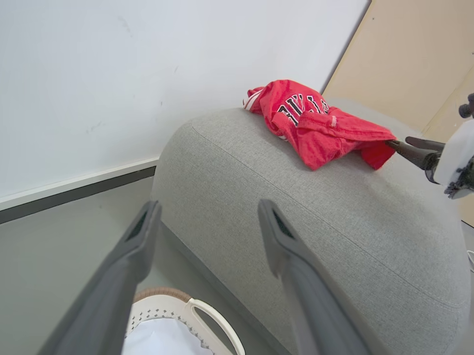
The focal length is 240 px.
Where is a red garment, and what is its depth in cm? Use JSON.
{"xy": [325, 132], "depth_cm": 39.2}
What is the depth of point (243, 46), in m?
0.794
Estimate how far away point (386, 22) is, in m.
1.329
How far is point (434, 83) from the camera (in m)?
1.291
